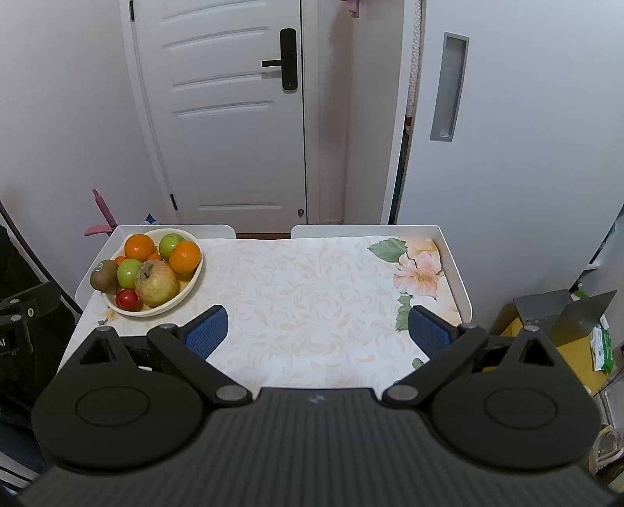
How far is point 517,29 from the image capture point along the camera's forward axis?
308 millimetres

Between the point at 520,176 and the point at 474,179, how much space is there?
12.5 cm

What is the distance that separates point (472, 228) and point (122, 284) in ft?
2.386

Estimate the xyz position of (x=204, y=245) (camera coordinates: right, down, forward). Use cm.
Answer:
(-21.0, 1.2, 52.5)

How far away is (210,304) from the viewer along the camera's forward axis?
0.428 meters

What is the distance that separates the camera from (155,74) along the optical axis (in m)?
1.042

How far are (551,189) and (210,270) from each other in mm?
787

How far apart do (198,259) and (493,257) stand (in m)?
0.718

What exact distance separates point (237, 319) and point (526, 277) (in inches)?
34.36

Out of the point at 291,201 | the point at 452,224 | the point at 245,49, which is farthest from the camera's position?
the point at 291,201

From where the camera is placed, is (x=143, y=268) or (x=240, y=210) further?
(x=240, y=210)

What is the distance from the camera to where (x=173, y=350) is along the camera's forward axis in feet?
0.237

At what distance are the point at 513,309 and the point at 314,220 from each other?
111.2 cm

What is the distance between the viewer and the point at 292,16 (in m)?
0.916

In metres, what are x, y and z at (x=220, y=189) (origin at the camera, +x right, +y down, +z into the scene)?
(-0.509, -0.262, 1.485)

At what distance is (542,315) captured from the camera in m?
0.719

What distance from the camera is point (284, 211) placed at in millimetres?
1581

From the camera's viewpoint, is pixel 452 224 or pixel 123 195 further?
pixel 123 195

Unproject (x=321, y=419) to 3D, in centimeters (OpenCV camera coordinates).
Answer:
(0.1, 3.5, 4.9)

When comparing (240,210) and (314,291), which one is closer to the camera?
(314,291)

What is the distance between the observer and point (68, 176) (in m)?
0.749

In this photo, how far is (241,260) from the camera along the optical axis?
49.8 centimetres

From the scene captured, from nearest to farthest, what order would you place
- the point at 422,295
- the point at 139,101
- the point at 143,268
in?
the point at 143,268
the point at 422,295
the point at 139,101
